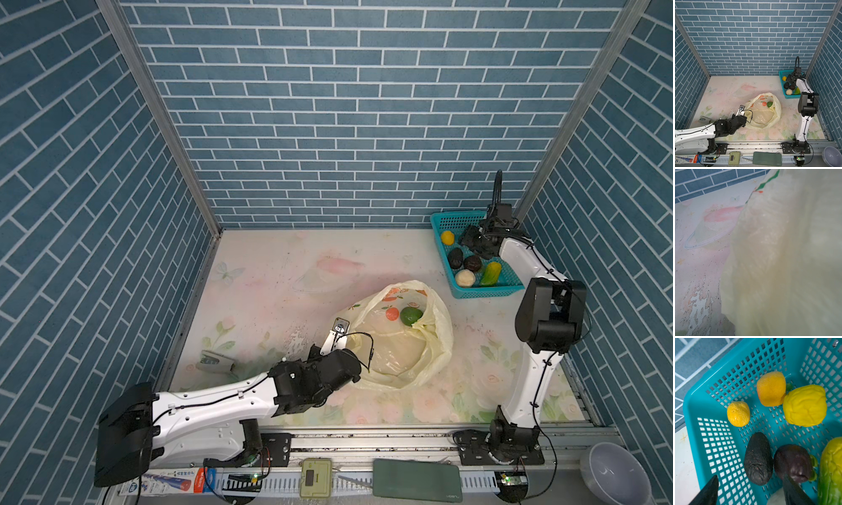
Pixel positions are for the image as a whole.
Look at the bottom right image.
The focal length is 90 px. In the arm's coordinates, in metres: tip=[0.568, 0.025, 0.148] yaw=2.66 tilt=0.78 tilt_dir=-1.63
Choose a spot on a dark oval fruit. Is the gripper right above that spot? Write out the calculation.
Dark oval fruit: pixel (757, 459)
Going straight down, the gripper lands at: (764, 466)
Gap right in the image ≈ -0.010 m
Gap up in the image ≈ 0.011 m
Image right, in the arm's axes = (cos(yaw), sin(yaw)) = (cos(2.66), sin(2.66)) = (-0.886, 0.463)
Image up, in the arm's axes = (-sin(yaw), cos(yaw)) = (-0.463, -0.886)
Move = gap right * image right + gap up * image up = -0.010 * (-0.886, 0.463) + 0.011 * (-0.463, -0.886) = (0.004, -0.014) m
Goal = tip + move = (0.568, 0.025) + (0.004, -0.014) = (0.572, 0.011) m
Length of the move = sqrt(0.004^2 + (-0.014)^2) = 0.015 m
Lined up (within 0.02 m)? 0.015 < 0.02, so yes
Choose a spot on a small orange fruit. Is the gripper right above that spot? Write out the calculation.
Small orange fruit: pixel (738, 414)
Going straight down, the gripper lands at: (764, 466)
Gap right in the image ≈ -0.050 m
Gap up in the image ≈ 0.094 m
Image right, in the arm's axes = (cos(yaw), sin(yaw)) = (cos(2.66), sin(2.66)) = (-0.886, 0.463)
Image up, in the arm's axes = (-sin(yaw), cos(yaw)) = (-0.463, -0.886)
Move = gap right * image right + gap up * image up = -0.050 * (-0.886, 0.463) + 0.094 * (-0.463, -0.886) = (0.001, -0.106) m
Goal = tip + move = (0.568, 0.025) + (0.001, -0.106) = (0.569, -0.081) m
Length of the move = sqrt(0.001^2 + (-0.106)^2) = 0.106 m
Lined up (within 0.02 m)? 0.106 >= 0.02, so no
